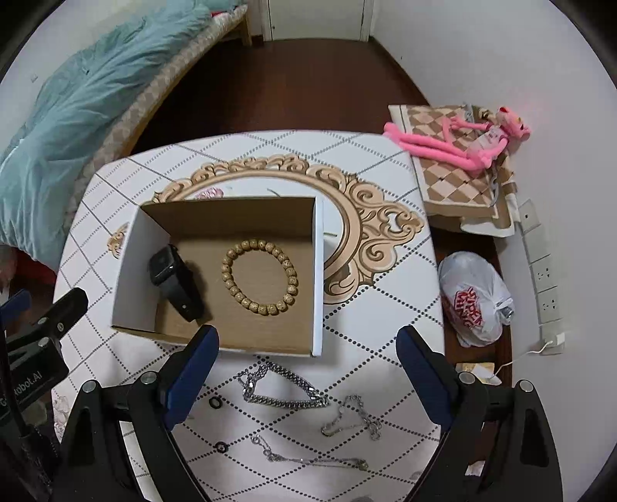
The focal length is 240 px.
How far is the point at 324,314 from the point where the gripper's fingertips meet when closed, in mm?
97

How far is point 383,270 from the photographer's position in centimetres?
23.8

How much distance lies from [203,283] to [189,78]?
1.80m

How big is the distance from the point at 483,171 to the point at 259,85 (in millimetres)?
1217

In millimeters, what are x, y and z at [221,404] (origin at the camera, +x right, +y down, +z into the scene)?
(-84, 139, 192)

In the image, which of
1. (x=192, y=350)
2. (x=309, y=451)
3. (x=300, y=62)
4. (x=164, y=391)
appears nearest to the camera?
(x=164, y=391)

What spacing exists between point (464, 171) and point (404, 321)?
2.020ft

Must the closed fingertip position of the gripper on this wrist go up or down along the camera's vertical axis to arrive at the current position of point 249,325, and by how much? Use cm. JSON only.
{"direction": "down", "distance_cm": 2.4}

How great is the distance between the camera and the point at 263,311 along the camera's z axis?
217 millimetres

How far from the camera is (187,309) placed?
0.642 ft

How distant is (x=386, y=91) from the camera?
1.06 meters

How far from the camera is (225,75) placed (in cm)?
115.2

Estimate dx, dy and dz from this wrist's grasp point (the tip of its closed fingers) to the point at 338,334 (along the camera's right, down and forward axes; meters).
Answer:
(0.029, 0.032, 0.088)

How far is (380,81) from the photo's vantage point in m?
1.11

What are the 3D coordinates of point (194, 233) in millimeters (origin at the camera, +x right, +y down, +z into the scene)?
(-123, -32, 239)

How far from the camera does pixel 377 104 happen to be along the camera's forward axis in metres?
1.01

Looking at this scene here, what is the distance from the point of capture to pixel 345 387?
0.655 ft

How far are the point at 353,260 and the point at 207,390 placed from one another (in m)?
0.20

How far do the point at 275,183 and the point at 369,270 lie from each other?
150mm

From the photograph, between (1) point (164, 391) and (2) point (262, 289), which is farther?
(2) point (262, 289)

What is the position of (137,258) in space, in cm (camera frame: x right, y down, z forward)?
(-16.5, -0.4, 18.8)

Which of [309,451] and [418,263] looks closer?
[309,451]

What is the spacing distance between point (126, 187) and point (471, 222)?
782 millimetres

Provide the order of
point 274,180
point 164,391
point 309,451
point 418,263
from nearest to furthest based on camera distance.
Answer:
point 164,391 → point 309,451 → point 418,263 → point 274,180

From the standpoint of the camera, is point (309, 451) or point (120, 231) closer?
point (309, 451)

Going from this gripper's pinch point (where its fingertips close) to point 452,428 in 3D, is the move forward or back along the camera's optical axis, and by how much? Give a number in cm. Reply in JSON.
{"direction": "back", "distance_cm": 8.5}

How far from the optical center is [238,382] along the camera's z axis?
201mm
